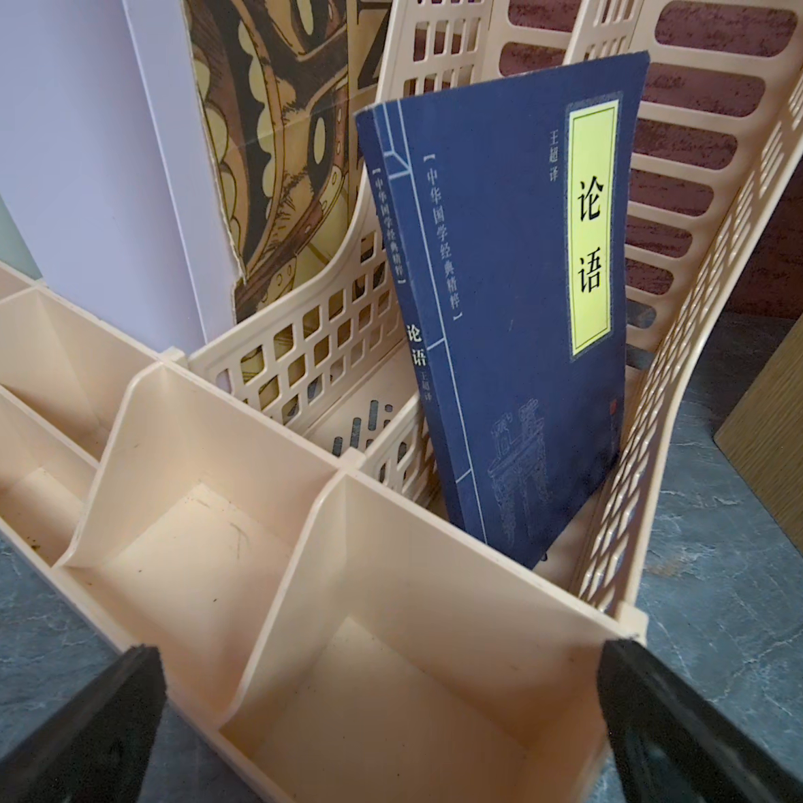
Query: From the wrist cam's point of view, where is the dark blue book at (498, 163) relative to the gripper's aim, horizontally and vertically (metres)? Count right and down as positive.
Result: +0.039, -0.086
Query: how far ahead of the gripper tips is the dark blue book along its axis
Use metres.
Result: 0.110
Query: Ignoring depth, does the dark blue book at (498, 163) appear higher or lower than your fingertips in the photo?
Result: higher
